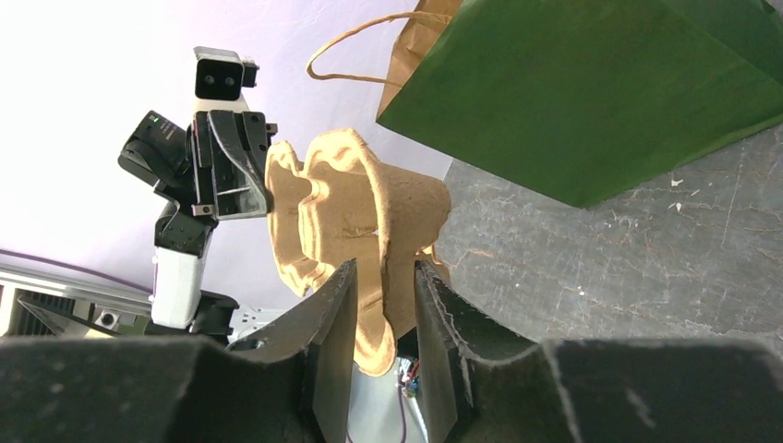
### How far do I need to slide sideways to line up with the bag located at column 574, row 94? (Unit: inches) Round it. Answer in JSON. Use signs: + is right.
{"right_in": 6}

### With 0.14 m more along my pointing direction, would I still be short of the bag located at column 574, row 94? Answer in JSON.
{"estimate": true}

